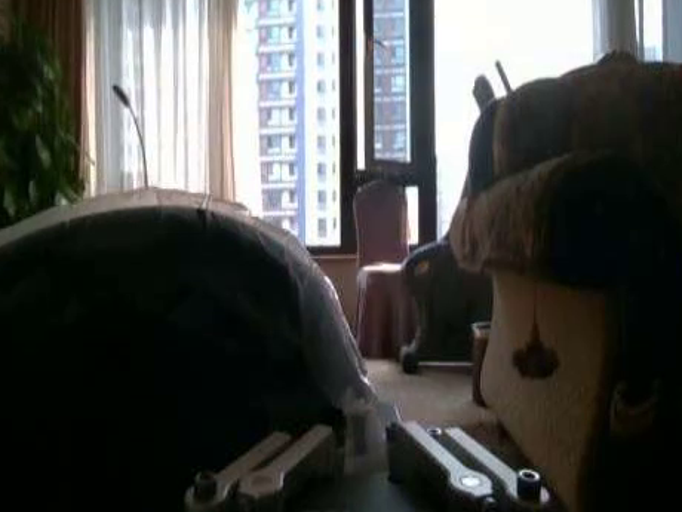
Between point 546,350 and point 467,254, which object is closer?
point 546,350

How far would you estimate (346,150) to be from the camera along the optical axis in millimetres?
3700

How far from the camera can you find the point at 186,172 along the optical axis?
3519 mm

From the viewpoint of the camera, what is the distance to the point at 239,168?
354.7 cm

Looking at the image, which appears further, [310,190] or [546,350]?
[310,190]

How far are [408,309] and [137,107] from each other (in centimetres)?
230.5

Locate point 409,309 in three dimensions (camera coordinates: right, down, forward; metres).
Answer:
(0.422, 0.246, 2.985)

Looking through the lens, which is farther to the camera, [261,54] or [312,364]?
[261,54]

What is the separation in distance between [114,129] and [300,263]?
378.9cm

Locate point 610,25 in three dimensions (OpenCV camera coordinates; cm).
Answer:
(188.9, -121.2, 344.1)

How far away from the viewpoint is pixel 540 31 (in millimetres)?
3672

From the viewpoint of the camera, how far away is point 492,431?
1.738 m

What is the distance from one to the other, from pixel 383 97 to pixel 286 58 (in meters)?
0.776

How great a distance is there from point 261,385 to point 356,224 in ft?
10.735

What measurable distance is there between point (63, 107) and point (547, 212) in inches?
122.61

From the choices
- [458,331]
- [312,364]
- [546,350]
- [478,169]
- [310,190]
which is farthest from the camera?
[310,190]

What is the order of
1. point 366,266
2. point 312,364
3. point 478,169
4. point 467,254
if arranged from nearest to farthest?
point 312,364
point 467,254
point 478,169
point 366,266

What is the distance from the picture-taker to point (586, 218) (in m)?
0.979

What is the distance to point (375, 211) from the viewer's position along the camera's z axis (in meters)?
3.491

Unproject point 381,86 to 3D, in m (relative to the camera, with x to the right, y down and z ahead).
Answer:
(0.303, -0.953, 3.641)

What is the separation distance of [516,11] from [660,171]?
2.536 metres

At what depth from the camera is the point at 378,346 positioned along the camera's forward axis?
299.1 centimetres

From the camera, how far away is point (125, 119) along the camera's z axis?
11.702 ft
